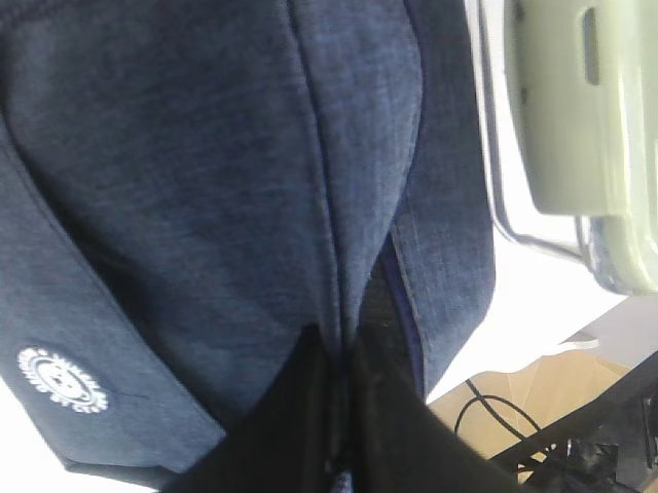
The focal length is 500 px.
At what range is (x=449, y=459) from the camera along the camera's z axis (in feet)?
0.224

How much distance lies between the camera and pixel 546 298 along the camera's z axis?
1.702ft

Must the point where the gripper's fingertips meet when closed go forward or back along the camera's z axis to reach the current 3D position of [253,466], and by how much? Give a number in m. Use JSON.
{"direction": "back", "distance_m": 0.054}

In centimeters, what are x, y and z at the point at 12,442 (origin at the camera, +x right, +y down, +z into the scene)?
(-18.0, 12.1, 29.0)

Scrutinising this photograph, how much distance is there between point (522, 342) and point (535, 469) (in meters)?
0.161

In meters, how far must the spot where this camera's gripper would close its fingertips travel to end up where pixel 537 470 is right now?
0.540

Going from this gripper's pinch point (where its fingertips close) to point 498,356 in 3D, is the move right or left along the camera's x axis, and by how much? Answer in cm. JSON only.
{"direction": "right", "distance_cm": 16.1}

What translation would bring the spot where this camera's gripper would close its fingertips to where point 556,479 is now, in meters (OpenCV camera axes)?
(0.240, 0.235, 0.424)

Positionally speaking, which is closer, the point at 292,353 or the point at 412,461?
the point at 412,461

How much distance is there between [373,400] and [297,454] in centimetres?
1.9

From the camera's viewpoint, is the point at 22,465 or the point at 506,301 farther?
the point at 506,301

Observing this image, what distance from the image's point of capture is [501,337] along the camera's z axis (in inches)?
19.30

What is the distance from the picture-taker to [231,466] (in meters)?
0.066

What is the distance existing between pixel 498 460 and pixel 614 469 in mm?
117

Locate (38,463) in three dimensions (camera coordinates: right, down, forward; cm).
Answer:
(-16.9, 13.7, 29.7)

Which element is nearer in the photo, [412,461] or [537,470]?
[412,461]

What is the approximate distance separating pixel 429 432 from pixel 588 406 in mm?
562

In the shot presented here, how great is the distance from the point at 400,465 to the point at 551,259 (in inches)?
19.62

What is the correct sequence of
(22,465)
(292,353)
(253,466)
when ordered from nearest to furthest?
(253,466) → (292,353) → (22,465)

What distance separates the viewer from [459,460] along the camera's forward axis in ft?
0.223

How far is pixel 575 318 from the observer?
0.545 m

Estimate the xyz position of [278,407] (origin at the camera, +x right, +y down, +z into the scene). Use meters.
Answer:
(-0.008, 0.029, 0.082)

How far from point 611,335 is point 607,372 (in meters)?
0.382

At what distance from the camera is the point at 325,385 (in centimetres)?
9.3

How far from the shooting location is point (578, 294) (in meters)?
0.545

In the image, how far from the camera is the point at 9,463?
0.950 ft

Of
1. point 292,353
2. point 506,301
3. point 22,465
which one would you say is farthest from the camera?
point 506,301
